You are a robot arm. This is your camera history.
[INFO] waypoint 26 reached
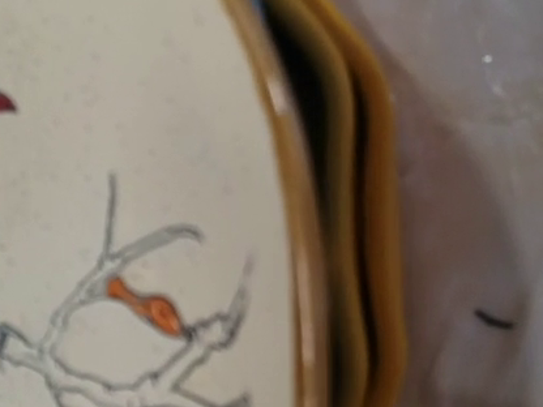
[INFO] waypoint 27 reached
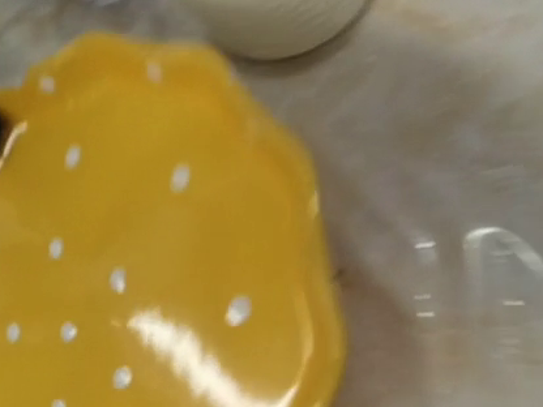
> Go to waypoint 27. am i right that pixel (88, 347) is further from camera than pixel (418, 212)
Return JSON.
{"result": false}
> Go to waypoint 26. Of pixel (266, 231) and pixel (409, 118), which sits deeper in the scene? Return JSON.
{"result": "pixel (409, 118)"}
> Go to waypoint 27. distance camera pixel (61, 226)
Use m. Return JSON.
{"result_m": 0.239}
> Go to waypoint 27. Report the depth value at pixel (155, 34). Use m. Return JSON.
{"result_m": 0.373}
